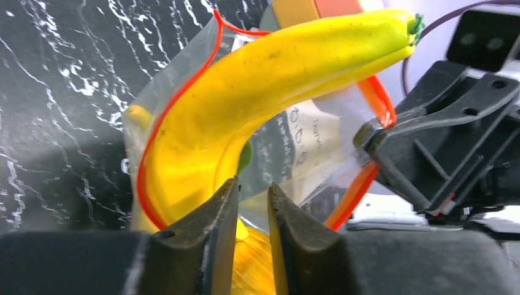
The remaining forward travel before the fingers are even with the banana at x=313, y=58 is 0.013 m.
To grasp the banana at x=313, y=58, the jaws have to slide right.
